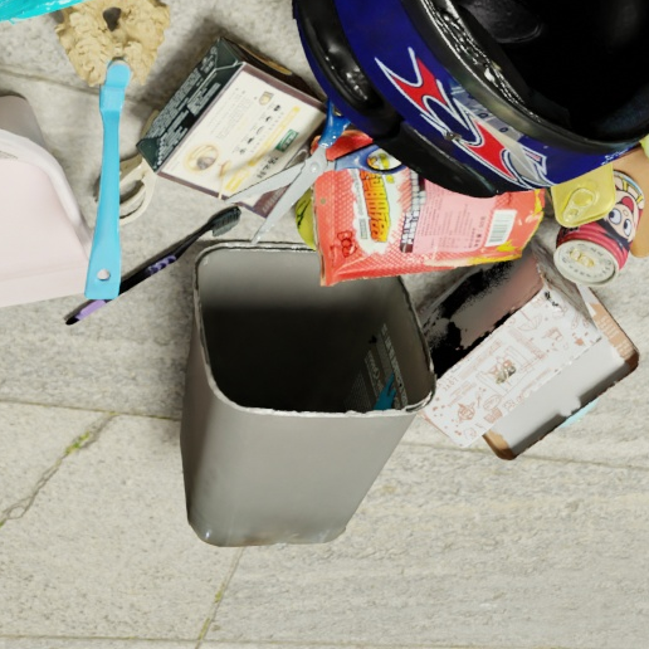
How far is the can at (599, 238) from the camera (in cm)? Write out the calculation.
Opposite edges: (642, 191), (563, 276)
True size across the line of sight ≈ 10.7 cm
Size in the image = √((642 − 563)² + (276 − 191)²) = 116 px
Focal length ≈ 1150 px
Depth = focal length × true size ÷ size in the image = 1150 × 10.7 ÷ 116 = 106.1 cm
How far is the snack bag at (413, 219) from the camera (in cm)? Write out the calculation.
Opposite edges: (311, 232), (545, 201)
True size across the line of sight ≈ 20.2 cm
Size in the image = √((545 − 311)² + (232 − 201)²) = 236 px
Depth = focal length × true size ÷ size in the image = 1150 × 20.2 ÷ 236 = 98.4 cm
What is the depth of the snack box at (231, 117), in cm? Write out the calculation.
Opposite edges: (285, 67), (188, 187)
True size across the line of sight ≈ 12.3 cm
Size in the image = √((285 − 188)² + (187 − 67)²) = 154 px
Depth = focal length × true size ÷ size in the image = 1150 × 12.3 ÷ 154 = 91.9 cm
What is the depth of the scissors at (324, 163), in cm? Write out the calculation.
Opposite edges: (251, 242), (401, 163)
True size across the line of sight ≈ 13.4 cm
Size in the image = √((401 − 251)² + (242 − 163)²) = 170 px
Depth = focal length × true size ÷ size in the image = 1150 × 13.4 ÷ 170 = 90.6 cm
